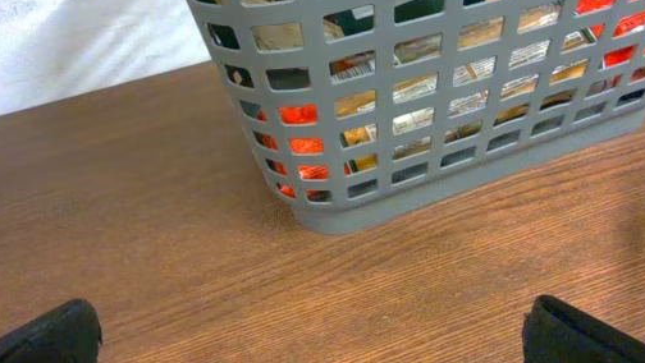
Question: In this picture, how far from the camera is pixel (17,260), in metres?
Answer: 0.339m

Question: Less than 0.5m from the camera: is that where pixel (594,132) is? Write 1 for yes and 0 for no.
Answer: 1

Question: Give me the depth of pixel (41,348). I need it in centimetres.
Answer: 7.6cm

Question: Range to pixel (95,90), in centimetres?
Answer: 56.8cm

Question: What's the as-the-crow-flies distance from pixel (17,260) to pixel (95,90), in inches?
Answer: 12.0in

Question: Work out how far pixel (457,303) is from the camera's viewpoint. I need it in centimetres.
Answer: 25.8cm

